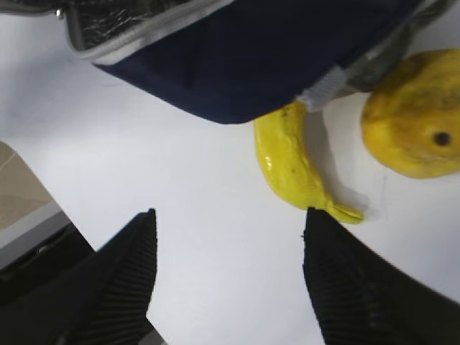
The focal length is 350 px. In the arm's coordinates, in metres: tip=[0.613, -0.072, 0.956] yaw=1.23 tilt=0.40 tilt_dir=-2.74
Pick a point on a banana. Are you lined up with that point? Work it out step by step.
Banana: pixel (292, 177)
Spot straight below the gripper: (271, 176)
Offset right in the image ≈ 0.013 m
Offset up in the image ≈ -0.002 m
Image right, in the arm's axes = (cos(yaw), sin(yaw)) = (cos(1.23), sin(1.23)) = (0.334, 0.942)
Image up, in the arm's axes = (-sin(yaw), cos(yaw)) = (-0.942, 0.334)
Move = offset right × image right + offset up × image up = 0.013 × (0.334, 0.942) + (-0.002) × (-0.942, 0.334) = (0.006, 0.012) m
New position = tip + move = (0.613, -0.072) + (0.006, 0.012) = (0.619, -0.060) m
Length of the move = √(0.006² + 0.012²) = 0.013 m
Lined up (within 0.02 m)? 0.013 < 0.02, so yes
